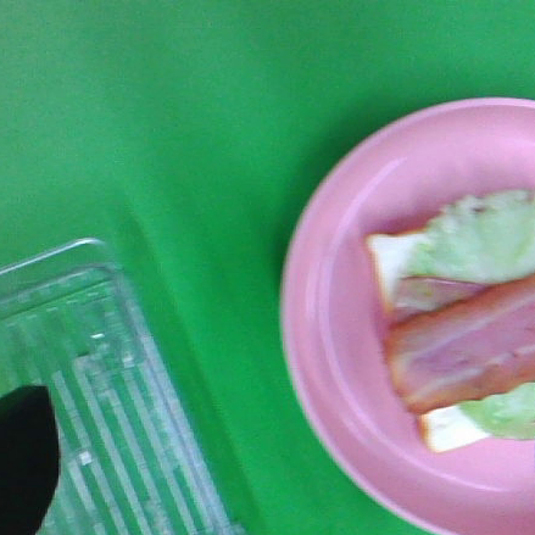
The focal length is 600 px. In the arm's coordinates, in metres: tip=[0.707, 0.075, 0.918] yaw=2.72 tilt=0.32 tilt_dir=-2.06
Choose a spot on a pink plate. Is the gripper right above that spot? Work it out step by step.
Pink plate: at (477, 494)
Spot straight below the gripper: (283, 318)
Offset right in the image ≈ 0.097 m
Offset up in the image ≈ -0.088 m
Image right, in the arm's axes = (cos(yaw), sin(yaw)) = (cos(2.72), sin(2.72)) = (-0.912, 0.409)
Image up, in the arm's axes = (-sin(yaw), cos(yaw)) = (-0.409, -0.912)
Move = offset right × image right + offset up × image up = 0.097 × (-0.912, 0.409) + (-0.088) × (-0.409, -0.912) = (-0.052, 0.120) m
Goal = tip + move = (0.707, 0.075) + (-0.052, 0.120) = (0.655, 0.195) m
Distance to move = √((-0.052)² + 0.120²) = 0.131 m
Lined up (within 0.02 m)? 0.131 ≥ 0.02, so no
